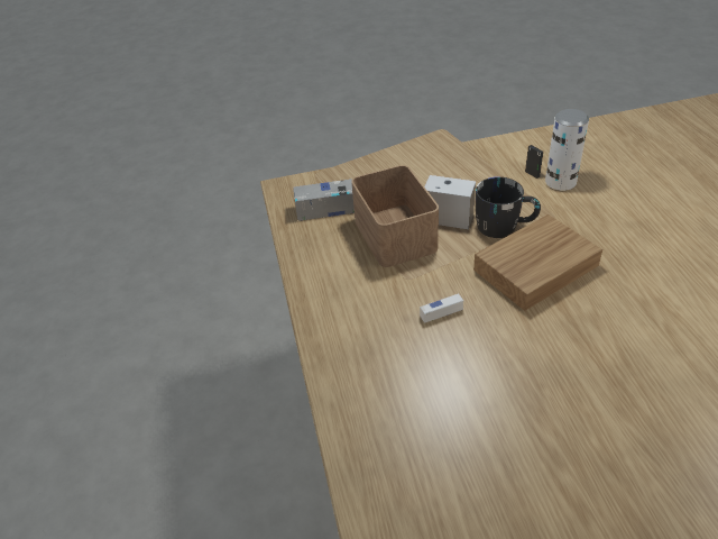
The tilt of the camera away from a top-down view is 47 degrees.
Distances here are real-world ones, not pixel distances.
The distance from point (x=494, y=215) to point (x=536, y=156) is 19 centimetres.
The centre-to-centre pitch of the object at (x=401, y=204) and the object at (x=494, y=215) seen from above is 17 centimetres.
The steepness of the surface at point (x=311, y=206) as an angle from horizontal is 90 degrees.
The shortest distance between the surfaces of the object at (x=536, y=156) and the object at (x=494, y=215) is 12 centimetres.
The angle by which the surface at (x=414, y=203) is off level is 89 degrees.
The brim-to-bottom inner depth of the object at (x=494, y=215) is 7 centimetres.
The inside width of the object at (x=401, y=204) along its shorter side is 9 centimetres.
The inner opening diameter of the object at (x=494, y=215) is 7 centimetres.
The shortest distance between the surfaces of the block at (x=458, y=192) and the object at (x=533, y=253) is 8 centimetres.
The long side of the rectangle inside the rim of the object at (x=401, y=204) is 13 centimetres.
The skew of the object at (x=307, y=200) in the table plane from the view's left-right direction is 8 degrees.
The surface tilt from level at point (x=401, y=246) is 90 degrees.
